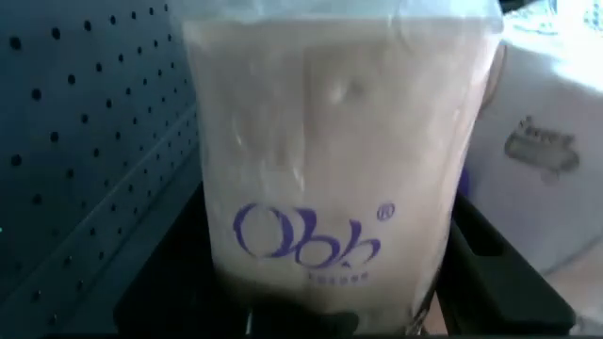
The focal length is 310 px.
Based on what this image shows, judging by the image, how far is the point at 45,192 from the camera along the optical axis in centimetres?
19.1

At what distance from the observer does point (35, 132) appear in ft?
0.597

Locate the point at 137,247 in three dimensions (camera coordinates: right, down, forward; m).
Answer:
(-0.139, 0.061, 0.262)

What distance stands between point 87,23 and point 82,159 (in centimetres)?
9.6

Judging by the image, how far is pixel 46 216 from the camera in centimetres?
19.3

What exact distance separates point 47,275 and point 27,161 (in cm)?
7.3

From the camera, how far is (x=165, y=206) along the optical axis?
0.306m

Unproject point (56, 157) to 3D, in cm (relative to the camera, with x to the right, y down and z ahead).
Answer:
(-15.6, -1.1, 19.7)

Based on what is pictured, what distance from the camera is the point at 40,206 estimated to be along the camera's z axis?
18.9 cm

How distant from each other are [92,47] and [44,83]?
5.2 cm

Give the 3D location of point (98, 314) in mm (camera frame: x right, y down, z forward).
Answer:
(-141, 97, 215)

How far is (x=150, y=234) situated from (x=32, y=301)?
95 millimetres

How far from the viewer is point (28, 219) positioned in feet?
0.596

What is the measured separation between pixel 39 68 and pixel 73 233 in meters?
0.108

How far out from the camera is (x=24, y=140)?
0.176 m

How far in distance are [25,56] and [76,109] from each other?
4.3 centimetres

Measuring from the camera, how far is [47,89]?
0.617ft

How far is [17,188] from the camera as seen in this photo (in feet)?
0.571
